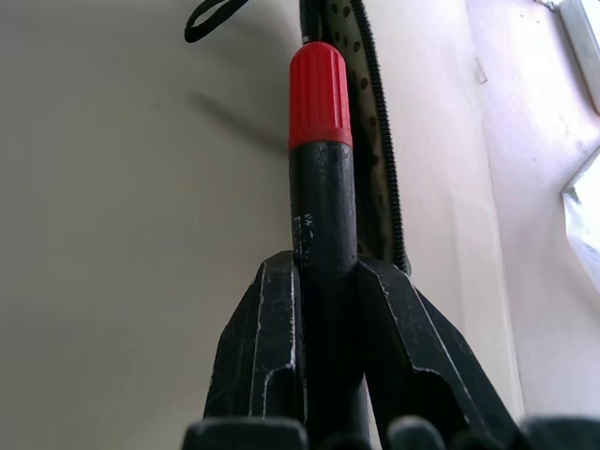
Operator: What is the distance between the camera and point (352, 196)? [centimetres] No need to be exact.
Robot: 10cm
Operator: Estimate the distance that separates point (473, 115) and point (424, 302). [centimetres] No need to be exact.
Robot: 34cm
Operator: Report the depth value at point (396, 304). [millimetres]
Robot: 69mm
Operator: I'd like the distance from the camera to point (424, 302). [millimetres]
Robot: 70mm
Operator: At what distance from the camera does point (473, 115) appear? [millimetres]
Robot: 354mm
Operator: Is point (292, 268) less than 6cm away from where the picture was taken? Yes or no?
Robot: no
